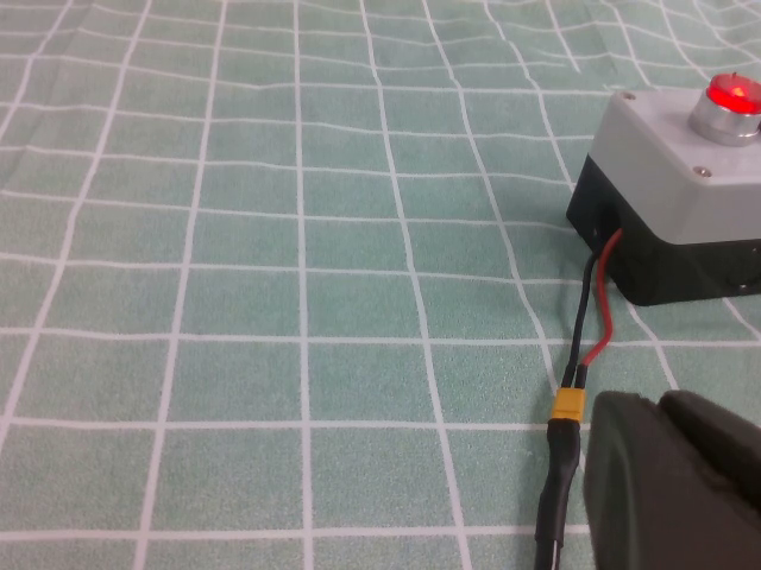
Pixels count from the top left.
(1) How wide is the yellow connector from the gripper's point of view? Use a full sentence.
Solution: Side to side, the width of the yellow connector is about 0.4 in.
(2) Between the button switch @ (733, 93) and the yellow connector @ (570, 407), how far is it? Reply in plain English.
Solution: Straight-line distance, the yellow connector to the button switch: 5.7 in.
(3) How far away from the viewer does the yellow connector sit? Use a full sentence.
Solution: The photo places the yellow connector at a depth of 10.2 in.
